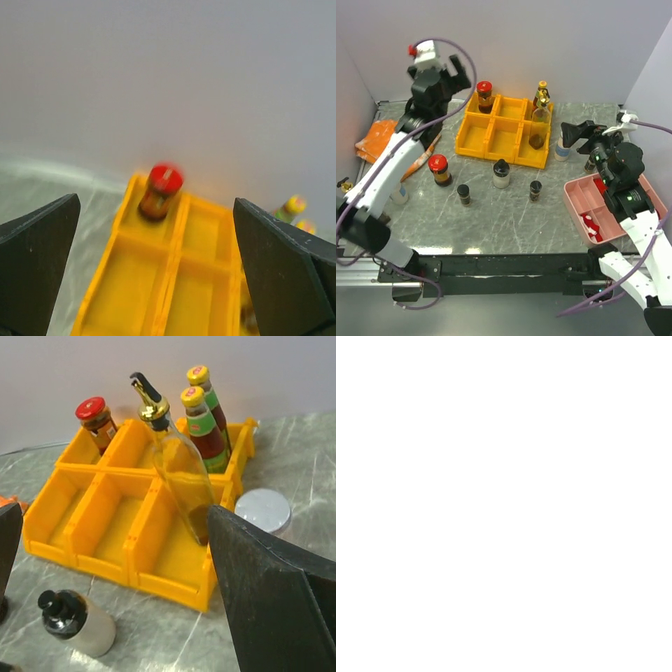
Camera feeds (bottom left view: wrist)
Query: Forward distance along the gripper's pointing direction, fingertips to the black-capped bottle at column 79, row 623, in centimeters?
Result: About 3.2 cm.
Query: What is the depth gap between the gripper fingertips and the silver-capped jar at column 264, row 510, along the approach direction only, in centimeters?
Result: It's 11.0 cm.
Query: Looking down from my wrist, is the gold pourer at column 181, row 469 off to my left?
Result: no
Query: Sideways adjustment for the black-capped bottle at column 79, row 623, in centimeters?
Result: It comes to 5.2 cm to the left.
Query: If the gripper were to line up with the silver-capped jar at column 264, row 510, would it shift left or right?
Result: I'd say right.
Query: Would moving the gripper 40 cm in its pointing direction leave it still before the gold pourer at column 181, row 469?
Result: no
